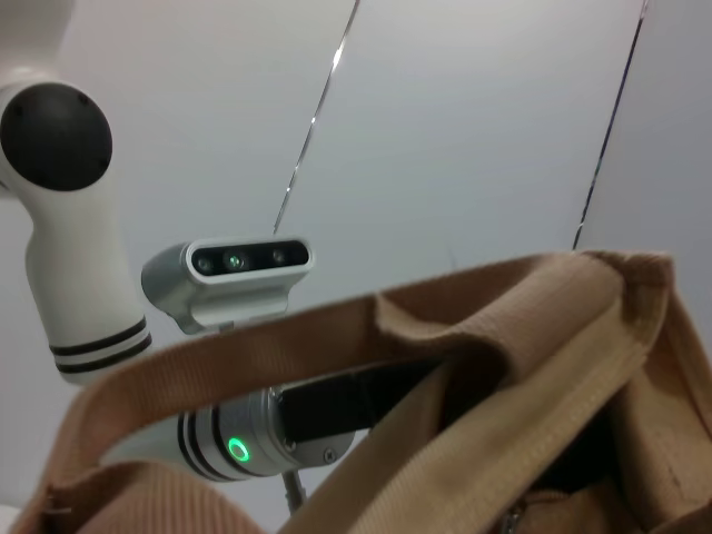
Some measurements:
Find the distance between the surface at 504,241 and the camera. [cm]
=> approximately 87.9 cm
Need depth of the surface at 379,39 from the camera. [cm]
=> approximately 83.8 cm
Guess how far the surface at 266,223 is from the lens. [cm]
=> approximately 80.5 cm
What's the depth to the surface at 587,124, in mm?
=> approximately 910 mm
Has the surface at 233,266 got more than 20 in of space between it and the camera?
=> no
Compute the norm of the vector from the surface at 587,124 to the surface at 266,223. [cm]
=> approximately 45.2 cm
